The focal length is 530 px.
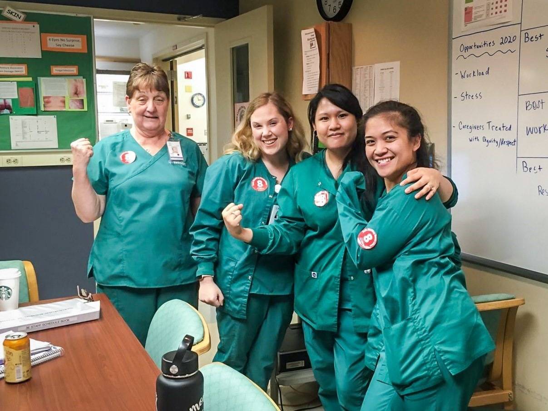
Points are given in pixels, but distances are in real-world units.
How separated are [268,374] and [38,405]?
3.45 ft

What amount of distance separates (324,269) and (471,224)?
781 millimetres

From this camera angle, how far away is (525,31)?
1919 mm

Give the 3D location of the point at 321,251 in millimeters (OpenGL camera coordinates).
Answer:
(161, -158, -1808)

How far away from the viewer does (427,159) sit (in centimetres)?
164

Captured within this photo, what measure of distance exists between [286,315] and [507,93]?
1184 mm

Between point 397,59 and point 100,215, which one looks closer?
point 100,215

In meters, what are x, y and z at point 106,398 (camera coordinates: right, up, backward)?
(-0.36, -0.41, -1.13)

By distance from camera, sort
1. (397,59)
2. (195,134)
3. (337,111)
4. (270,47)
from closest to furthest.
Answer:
(337,111) → (397,59) → (270,47) → (195,134)

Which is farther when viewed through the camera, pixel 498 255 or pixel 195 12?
pixel 195 12

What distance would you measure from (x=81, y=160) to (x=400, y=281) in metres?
1.21

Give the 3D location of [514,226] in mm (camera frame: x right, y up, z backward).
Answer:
(913, -81, -2020)

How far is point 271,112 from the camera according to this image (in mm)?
1921

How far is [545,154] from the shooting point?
1.87 meters

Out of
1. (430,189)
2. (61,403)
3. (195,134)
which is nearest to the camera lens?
(61,403)

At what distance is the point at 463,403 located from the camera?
1478mm

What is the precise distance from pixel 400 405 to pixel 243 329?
67 centimetres

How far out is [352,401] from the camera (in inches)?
70.7

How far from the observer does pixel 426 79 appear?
2.41 meters

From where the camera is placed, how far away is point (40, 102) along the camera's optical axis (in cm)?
356

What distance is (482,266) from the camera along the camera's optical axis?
2197mm

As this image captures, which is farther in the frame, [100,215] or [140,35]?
[140,35]

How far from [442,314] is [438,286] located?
0.24 feet
